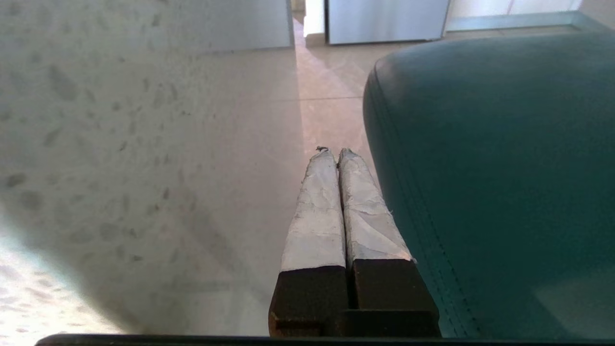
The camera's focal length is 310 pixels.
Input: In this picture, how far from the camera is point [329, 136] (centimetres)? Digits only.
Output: 126.5
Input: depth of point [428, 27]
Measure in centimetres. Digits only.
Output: 173.5
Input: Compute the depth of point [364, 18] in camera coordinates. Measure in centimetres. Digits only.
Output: 168.3
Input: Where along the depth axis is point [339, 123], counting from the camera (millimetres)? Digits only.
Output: 1318
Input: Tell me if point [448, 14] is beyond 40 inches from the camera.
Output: yes
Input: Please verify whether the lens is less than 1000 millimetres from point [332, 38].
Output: no
